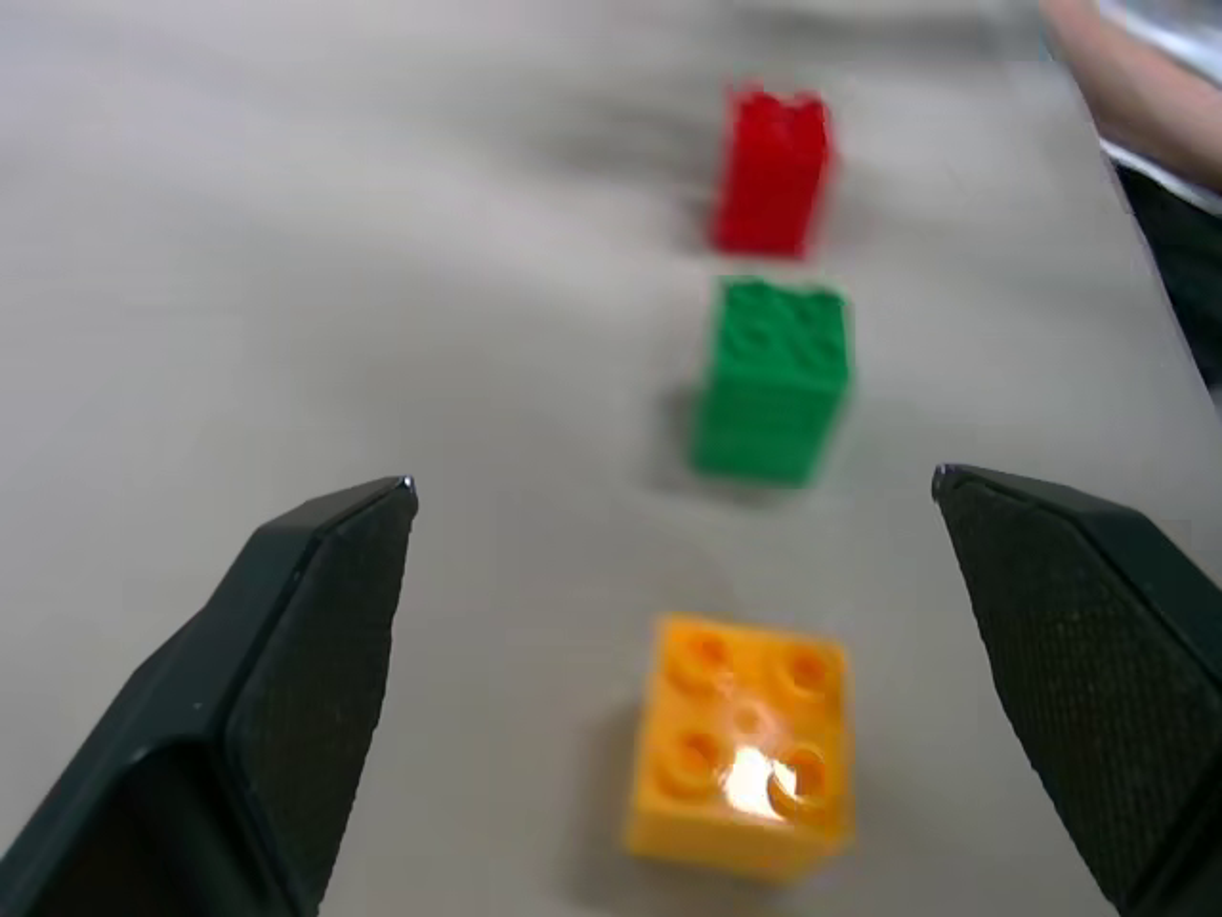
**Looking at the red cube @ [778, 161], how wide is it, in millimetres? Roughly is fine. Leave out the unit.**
29

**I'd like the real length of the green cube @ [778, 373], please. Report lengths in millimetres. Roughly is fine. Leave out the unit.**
45

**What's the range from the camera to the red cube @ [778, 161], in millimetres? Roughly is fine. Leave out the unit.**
210

